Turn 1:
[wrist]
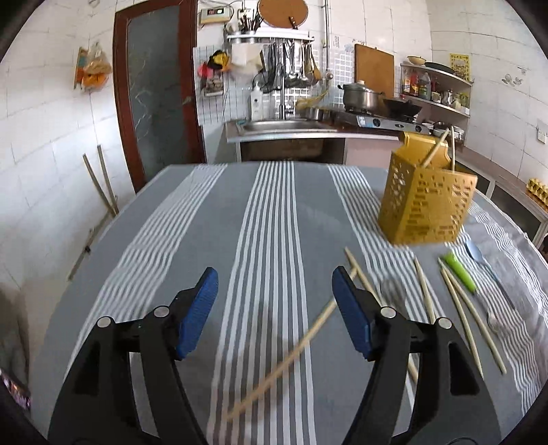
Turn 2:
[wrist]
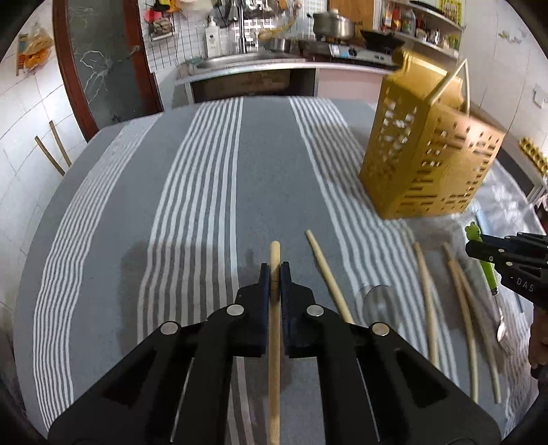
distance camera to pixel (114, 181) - 9 inches.
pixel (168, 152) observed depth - 11 inches.
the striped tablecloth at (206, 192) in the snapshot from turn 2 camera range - 9 inches.
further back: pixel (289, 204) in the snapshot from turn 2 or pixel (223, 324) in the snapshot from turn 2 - Pixel (289, 204) in the snapshot from turn 2.
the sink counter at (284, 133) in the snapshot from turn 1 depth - 36 inches.
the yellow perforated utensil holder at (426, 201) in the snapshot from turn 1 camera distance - 10 inches.
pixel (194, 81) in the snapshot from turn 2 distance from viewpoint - 25 inches.
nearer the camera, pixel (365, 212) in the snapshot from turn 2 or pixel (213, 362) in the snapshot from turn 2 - Pixel (213, 362) in the snapshot from turn 2.
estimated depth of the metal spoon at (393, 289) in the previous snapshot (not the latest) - 9 inches.
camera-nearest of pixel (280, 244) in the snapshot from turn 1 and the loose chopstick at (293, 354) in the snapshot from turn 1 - The loose chopstick at (293, 354) in the snapshot from turn 1.
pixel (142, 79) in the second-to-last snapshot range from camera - 40 inches.
